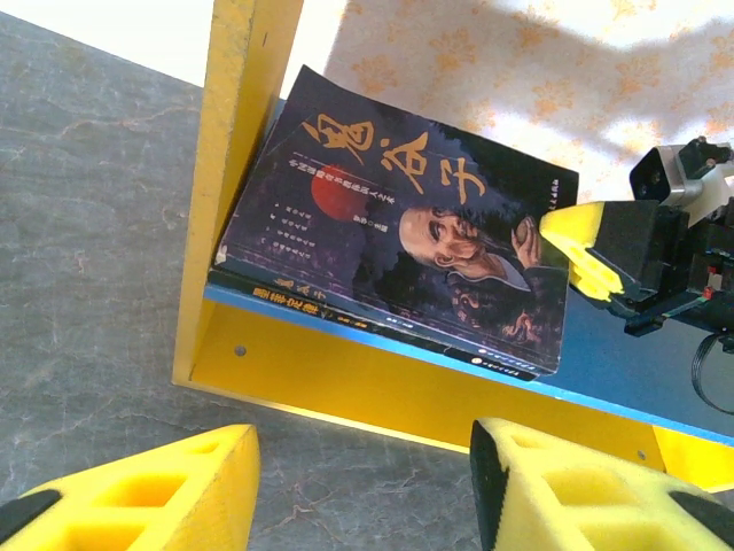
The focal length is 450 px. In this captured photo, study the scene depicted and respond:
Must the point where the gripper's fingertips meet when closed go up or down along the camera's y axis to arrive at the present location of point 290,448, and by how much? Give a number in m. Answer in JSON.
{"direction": "down", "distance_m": 0.101}

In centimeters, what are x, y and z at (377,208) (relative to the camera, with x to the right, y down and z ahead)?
(1.0, -4.1, 27.2)

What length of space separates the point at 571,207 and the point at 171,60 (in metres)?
0.50

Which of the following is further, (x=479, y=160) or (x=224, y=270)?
(x=479, y=160)

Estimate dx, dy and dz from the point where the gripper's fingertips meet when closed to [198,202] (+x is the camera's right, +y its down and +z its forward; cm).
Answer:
(-7.3, -6.7, 10.5)

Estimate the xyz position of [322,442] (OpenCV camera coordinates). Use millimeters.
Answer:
(-32, 136, 368)

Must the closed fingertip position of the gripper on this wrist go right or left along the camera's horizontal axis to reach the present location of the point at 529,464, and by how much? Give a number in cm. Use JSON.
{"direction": "right", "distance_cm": 2.5}

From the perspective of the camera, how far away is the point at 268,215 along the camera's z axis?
0.24 meters

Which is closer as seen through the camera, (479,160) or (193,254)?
(193,254)

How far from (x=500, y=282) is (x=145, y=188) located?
357mm

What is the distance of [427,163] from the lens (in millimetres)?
301

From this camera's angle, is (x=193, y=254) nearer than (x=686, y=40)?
Yes

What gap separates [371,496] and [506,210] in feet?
0.80

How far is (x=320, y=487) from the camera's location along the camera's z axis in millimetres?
347

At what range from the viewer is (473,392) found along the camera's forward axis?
0.44 meters

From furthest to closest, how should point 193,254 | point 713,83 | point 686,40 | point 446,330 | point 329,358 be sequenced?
point 713,83
point 686,40
point 329,358
point 446,330
point 193,254

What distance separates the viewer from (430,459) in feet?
1.29

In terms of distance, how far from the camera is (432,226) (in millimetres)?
282

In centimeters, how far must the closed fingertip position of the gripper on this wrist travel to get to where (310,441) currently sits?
29.1

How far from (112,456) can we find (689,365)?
450 mm

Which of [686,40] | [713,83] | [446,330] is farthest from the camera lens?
[713,83]

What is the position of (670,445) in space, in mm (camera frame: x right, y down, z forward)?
(331, 181, 478)

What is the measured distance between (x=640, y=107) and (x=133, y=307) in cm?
62.0

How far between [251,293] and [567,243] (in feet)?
0.66

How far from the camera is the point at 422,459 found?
391 millimetres

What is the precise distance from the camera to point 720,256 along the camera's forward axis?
0.25 meters

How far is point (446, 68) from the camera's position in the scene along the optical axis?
1.770ft
